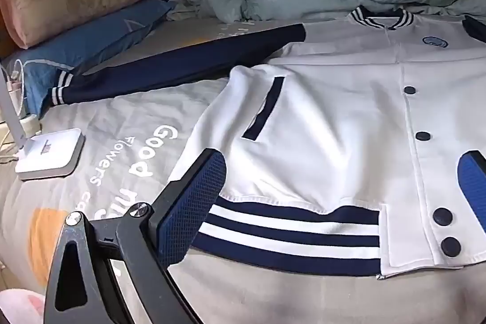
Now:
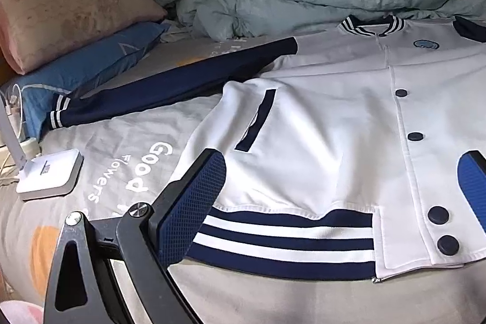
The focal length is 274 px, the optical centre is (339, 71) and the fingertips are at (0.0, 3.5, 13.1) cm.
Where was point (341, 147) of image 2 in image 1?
[350, 142]
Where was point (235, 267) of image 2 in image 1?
[241, 259]
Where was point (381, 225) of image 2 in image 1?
[387, 223]
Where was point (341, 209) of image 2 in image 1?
[350, 205]
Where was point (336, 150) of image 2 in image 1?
[345, 145]
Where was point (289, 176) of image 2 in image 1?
[297, 169]
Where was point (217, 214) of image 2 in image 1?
[223, 203]
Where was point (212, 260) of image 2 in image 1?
[217, 251]
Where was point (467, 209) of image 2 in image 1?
[468, 209]
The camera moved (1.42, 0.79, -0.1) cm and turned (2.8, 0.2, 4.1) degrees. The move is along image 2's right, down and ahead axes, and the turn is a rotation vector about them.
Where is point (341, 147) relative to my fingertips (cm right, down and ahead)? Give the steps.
In image 1: (350, 142)
Lens distortion: small
Without the rotation = (350, 142) rotated by (-2.8, -0.2, -4.1) degrees = (355, 156)
Parallax in x = 355 − 341 = 14 px
Pixels from centre = 355 − 339 = 16 px
Depth = (focal length × move right − pixels from centre × move ahead) / parallax = (274 × 1.42 − 16 × (-0.1)) / 14 = (389.08 − (-1.6)) / 14 = 390.68 / 14 = 27.9 cm
Right of the camera ≈ 0.2 cm
Down from the camera ≈ 7.9 cm
From the fingertips = (right, down, depth) − fingertips = (0.2, 7.9, 27.9) − (0.0, 3.5, 13.1) = (0.2, 4.4, 14.8) cm
Would the fingertips close on that exact spot? no
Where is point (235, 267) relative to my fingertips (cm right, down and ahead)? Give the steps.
In image 1: (241, 259)
Lens distortion: too large to triangulate
Depth by eye ≈ 15.7 cm
Right of the camera ≈ -7.9 cm
Down from the camera ≈ 14.8 cm
From the fingertips = (right, down, depth) − fingertips = (-7.9, 14.8, 15.7) − (0.0, 3.5, 13.1) = (-7.9, 11.3, 2.6) cm
Would the fingertips close on that exact spot? no
